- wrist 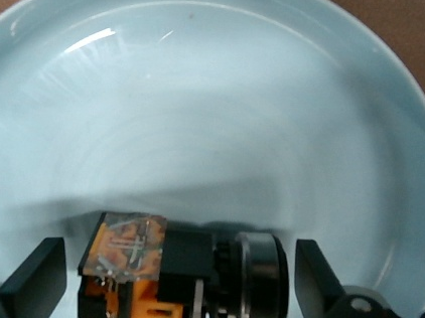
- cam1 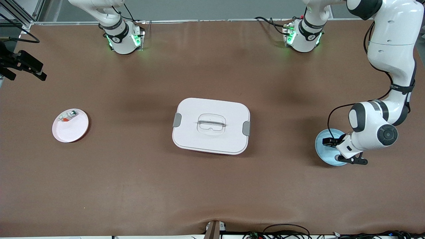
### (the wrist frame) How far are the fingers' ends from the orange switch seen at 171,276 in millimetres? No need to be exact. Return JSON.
{"answer_mm": 47}

